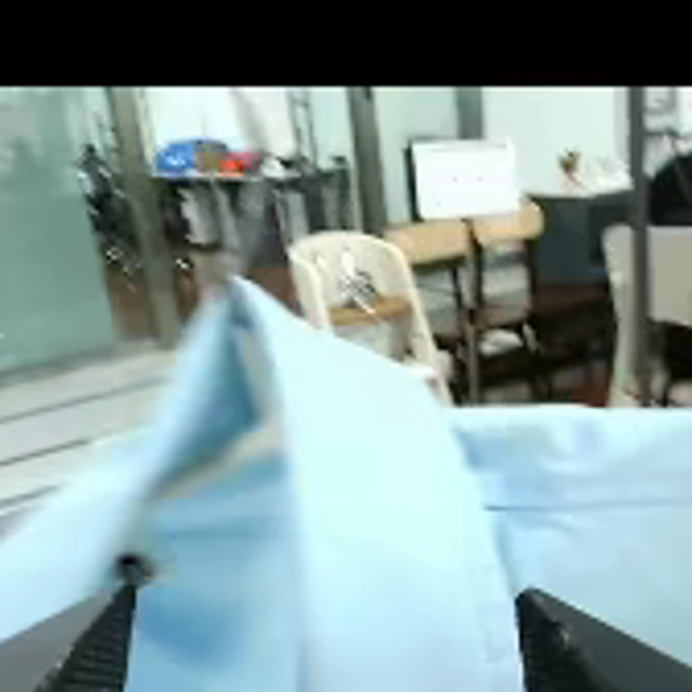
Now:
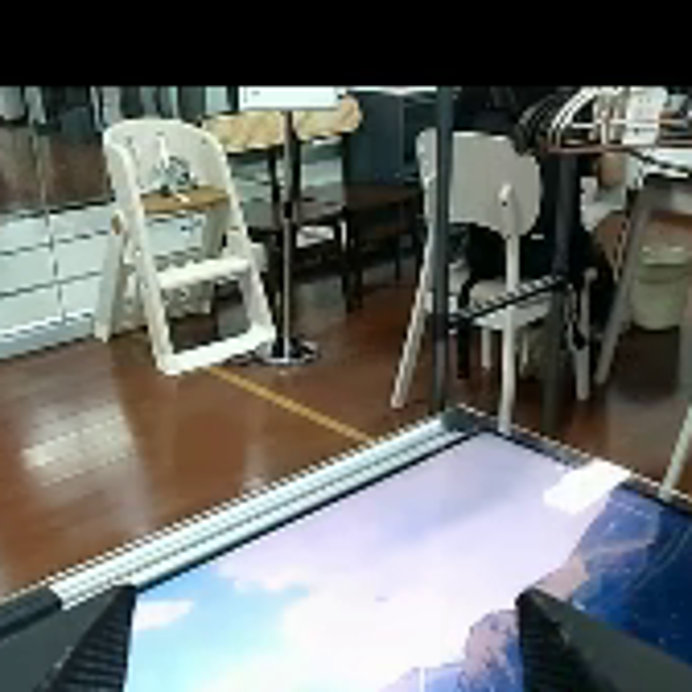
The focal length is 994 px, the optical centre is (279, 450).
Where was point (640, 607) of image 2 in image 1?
out of view
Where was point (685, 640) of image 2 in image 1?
out of view
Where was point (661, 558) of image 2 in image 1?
out of view
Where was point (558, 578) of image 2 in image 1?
out of view
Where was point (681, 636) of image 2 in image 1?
out of view
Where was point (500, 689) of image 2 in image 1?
out of view
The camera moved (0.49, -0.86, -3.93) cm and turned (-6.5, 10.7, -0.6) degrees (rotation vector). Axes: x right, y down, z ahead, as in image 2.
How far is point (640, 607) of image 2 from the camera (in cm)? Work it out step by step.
Same point in image 1: out of view, so can't triangulate
Depth by eye: about 91.4 cm
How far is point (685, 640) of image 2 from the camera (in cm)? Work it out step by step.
Same point in image 1: out of view, so can't triangulate
Depth by eye: about 86.5 cm
